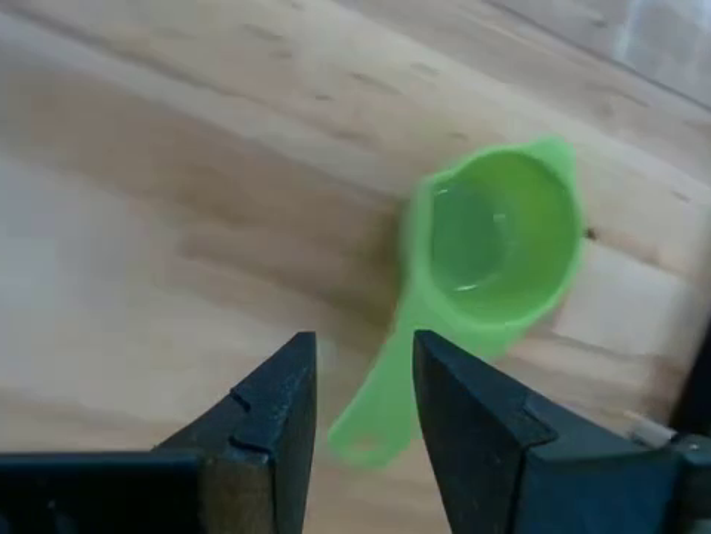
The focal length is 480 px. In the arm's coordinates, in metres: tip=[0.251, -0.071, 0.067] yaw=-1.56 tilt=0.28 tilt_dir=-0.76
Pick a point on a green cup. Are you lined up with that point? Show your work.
Green cup: pixel (501, 245)
Spot straight below the gripper: (310, 283)
Offset right in the picture ≈ 0.079 m
Offset up in the picture ≈ 0.014 m
Picture right, in the arm's axes = (cos(yaw), sin(yaw)) = (cos(-1.56), sin(-1.56)) = (0.011, -1.000)
Picture up, in the arm's axes = (-sin(yaw), cos(yaw)) = (1.000, 0.011)
Move = offset right × picture right + offset up × picture up = 0.079 × (0.011, -1.000) + 0.014 × (1.000, 0.011) = (0.015, -0.079) m
Target = tip + move = (0.251, -0.071) + (0.015, -0.079) = (0.266, -0.150) m
Length of the move = √(0.015² + (-0.079)²) = 0.080 m
Lined up (within 0.02 m)? 0.080 ≥ 0.02, so no
